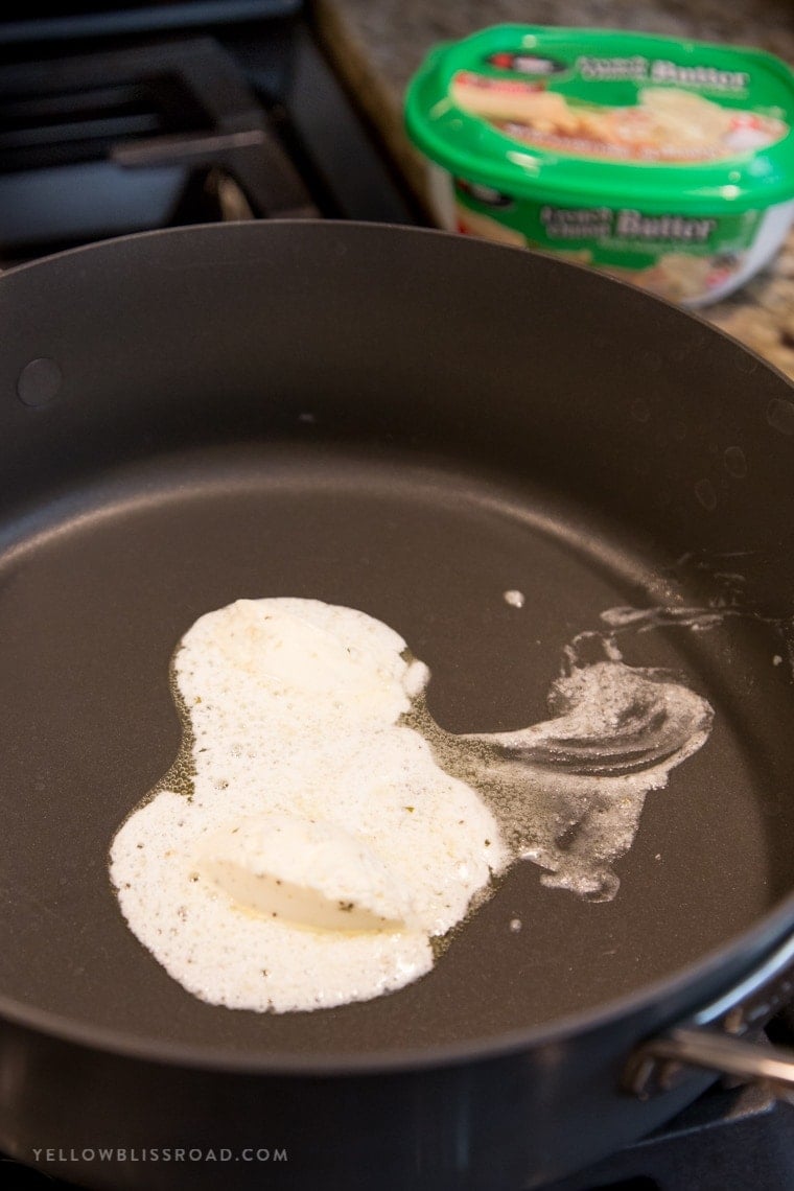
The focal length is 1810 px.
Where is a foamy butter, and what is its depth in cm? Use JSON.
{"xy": [368, 808], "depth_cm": 47.3}
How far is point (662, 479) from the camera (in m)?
0.545
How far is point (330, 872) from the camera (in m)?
0.446
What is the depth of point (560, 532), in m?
0.559
